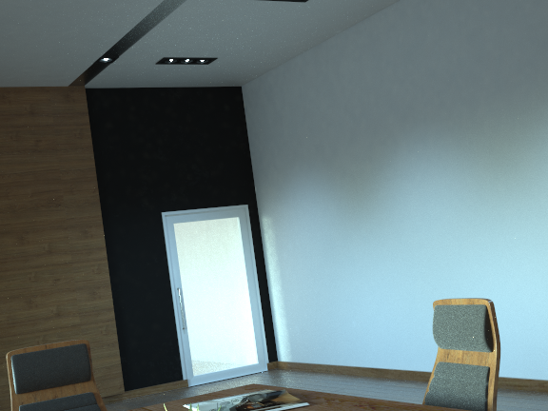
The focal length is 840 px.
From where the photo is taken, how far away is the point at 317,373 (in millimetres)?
9914

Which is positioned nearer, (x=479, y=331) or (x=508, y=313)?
(x=479, y=331)

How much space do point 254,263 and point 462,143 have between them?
13.1 feet

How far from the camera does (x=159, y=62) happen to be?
9.30m

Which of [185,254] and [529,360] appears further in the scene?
[185,254]

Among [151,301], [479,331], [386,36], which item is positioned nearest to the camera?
[479,331]

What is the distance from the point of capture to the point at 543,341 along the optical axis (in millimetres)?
6948

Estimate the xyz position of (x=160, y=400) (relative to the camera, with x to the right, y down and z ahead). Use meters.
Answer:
(-1.29, 2.20, 9.44)

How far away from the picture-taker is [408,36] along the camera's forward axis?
8157 mm

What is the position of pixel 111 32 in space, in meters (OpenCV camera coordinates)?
(-1.52, -1.62, 8.03)

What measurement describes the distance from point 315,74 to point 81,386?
6.19 metres

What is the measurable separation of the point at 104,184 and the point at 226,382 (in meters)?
2.81

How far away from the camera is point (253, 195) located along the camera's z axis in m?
11.0

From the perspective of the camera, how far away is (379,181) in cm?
873

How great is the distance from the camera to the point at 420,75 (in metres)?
8.05

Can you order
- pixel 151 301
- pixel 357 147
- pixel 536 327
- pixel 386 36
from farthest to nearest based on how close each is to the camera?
pixel 151 301, pixel 357 147, pixel 386 36, pixel 536 327

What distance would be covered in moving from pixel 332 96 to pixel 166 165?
2.38 m

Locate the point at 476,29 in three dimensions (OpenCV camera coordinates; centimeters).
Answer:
(175, -152, 737)

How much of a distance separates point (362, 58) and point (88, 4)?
2977 millimetres

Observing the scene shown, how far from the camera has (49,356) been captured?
3.99 meters

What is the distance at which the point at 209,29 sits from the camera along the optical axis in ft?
27.4

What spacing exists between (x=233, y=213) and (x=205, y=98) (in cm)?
151

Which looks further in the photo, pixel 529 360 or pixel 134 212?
pixel 134 212
